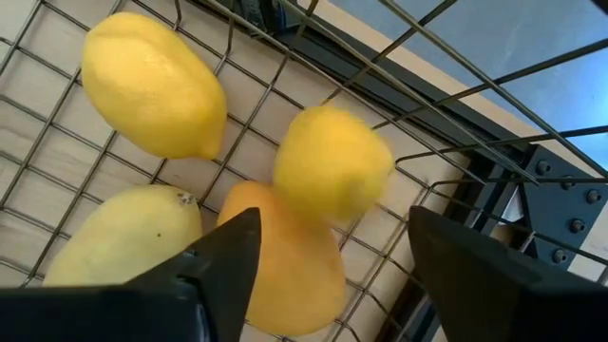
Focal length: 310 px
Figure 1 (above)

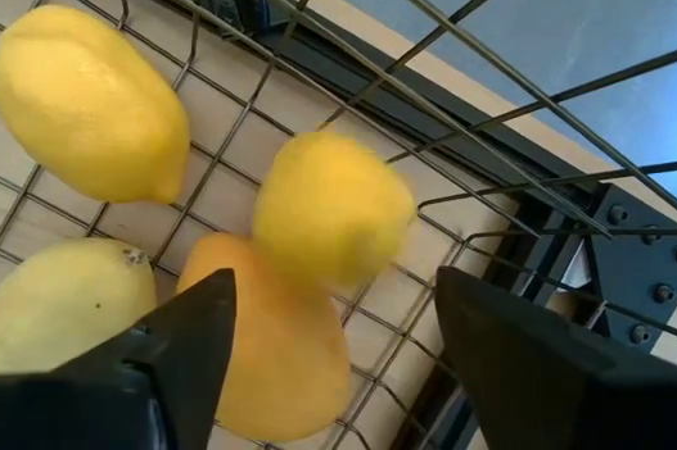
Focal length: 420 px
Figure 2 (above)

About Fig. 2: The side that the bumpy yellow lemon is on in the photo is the left.
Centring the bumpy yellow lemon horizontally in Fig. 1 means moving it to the right.
